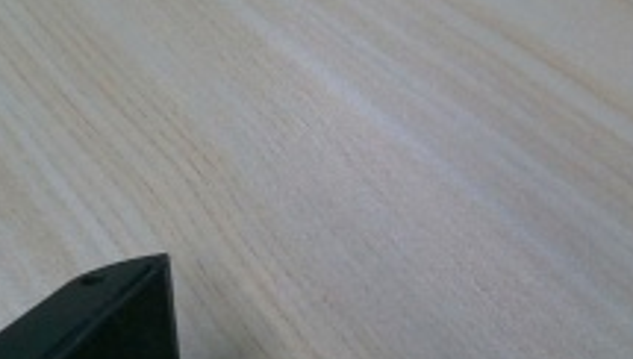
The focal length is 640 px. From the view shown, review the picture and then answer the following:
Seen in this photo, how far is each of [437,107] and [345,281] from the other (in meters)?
0.039

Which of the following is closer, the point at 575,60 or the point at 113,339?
the point at 113,339

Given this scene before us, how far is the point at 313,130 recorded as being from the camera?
123 mm

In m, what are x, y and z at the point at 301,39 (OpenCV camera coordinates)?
(-0.002, -0.028, 0.136)

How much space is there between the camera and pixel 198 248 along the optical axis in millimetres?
113

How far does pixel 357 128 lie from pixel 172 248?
4.0 centimetres

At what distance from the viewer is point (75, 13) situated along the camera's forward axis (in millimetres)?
148

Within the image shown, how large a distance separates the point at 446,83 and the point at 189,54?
0.052 m

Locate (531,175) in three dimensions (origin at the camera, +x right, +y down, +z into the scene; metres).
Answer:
(0.039, -0.001, 0.111)

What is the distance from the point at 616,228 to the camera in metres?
0.103

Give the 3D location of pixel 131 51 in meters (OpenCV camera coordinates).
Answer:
(-0.037, -0.026, 0.140)

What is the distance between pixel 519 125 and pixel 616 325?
0.041 metres

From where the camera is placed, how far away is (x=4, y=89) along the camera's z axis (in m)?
0.139

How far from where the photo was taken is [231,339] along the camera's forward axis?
103 mm

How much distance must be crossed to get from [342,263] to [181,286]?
2.7cm

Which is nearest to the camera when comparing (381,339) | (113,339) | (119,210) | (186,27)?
(113,339)

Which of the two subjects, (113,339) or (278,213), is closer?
(113,339)

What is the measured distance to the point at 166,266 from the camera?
8.6 cm

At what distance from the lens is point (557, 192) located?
108mm

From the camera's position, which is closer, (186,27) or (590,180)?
(590,180)

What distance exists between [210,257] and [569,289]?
6.0cm

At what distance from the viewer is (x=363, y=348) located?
99 millimetres

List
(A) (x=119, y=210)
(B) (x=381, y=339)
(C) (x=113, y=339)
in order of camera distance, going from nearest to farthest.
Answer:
(C) (x=113, y=339) < (B) (x=381, y=339) < (A) (x=119, y=210)
